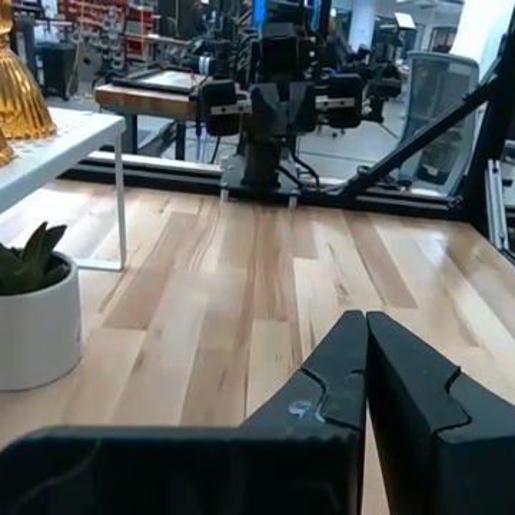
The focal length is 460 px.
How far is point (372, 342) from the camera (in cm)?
8.9
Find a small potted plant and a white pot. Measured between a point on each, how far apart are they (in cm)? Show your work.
Small potted plant: at (13, 286), depth: about 31.0 cm
White pot: at (20, 329), depth: about 30.4 cm
Offset across the image: about 2.9 cm
Depth offset = 31.0 - 30.4 = 0.6 cm
Distance = sqrt(offset across the image^2 + depth offset^2) = sqrt(2.9^2 + 0.6^2) = 3.0 cm
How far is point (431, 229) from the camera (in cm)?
78.4
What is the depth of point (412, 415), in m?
0.066
